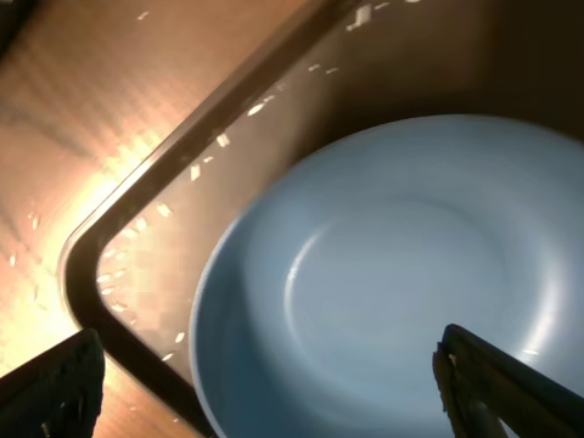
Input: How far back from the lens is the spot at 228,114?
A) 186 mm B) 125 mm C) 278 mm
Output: A
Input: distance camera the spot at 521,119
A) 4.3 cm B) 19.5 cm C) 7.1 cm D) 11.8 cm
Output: B
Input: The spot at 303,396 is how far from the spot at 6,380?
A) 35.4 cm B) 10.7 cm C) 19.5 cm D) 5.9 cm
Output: C
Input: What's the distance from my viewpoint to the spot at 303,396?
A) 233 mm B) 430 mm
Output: A
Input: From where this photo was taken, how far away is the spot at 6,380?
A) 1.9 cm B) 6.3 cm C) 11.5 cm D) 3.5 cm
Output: B
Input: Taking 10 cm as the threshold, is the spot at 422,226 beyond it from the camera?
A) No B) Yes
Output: B
